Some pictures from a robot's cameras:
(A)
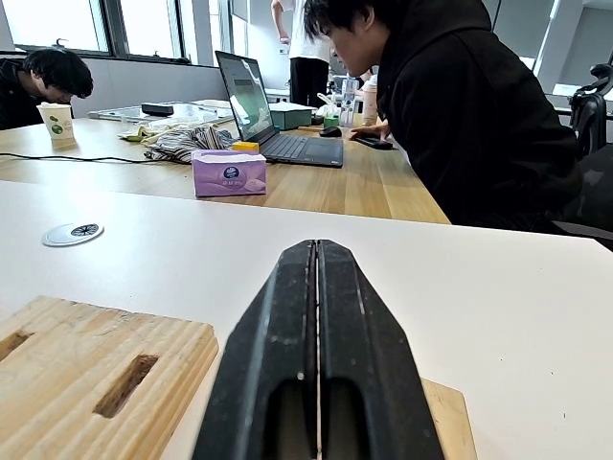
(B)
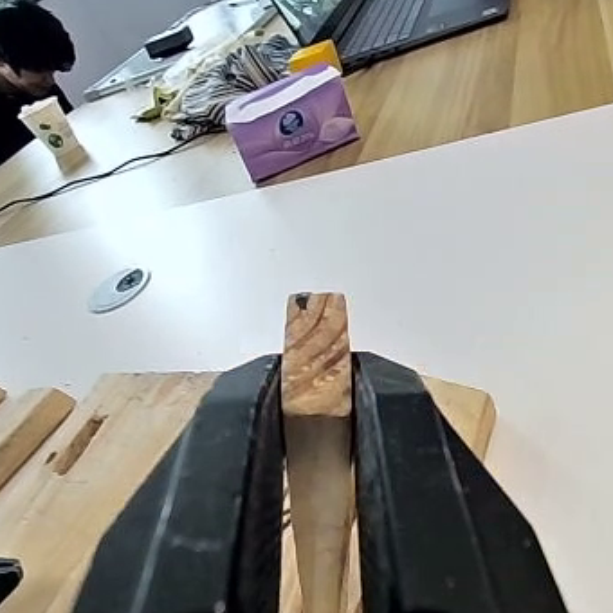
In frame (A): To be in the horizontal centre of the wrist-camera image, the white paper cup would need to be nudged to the right.
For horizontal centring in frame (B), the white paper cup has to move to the right.
